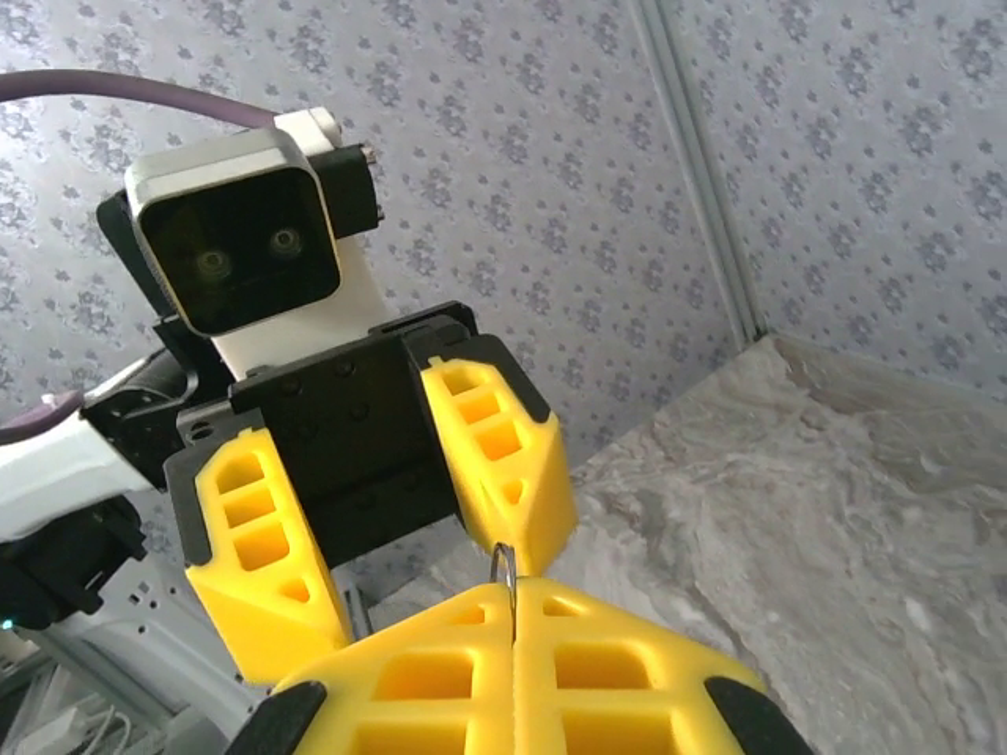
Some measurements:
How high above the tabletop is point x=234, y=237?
~51.5 centimeters

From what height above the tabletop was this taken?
~52.6 centimeters

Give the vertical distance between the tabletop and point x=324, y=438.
~45.2 centimeters

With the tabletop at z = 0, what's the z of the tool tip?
~45.6 centimeters

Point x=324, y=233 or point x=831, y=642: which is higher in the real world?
Point x=324, y=233

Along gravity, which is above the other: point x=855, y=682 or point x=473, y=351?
Point x=473, y=351

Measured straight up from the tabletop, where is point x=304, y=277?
~49.7 centimeters

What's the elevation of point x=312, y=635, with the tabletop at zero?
~44.9 centimeters

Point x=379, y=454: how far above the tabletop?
~43.7 centimeters

